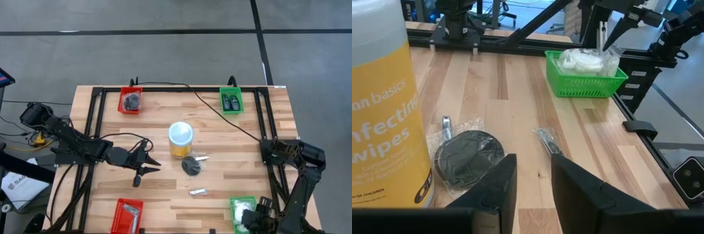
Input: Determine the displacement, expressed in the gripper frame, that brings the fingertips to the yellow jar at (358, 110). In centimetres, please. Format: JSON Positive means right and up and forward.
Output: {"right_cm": -10, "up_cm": 2, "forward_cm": 3}
